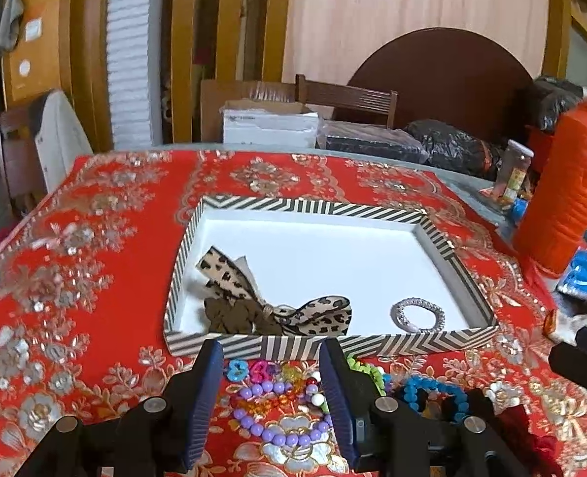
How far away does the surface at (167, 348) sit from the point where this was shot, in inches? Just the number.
9.4
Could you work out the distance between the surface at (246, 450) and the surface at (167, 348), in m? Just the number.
0.115
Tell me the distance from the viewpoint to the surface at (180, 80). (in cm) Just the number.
100.6
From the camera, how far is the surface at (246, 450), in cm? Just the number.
17.5
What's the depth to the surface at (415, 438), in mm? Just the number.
58
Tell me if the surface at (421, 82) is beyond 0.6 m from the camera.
yes
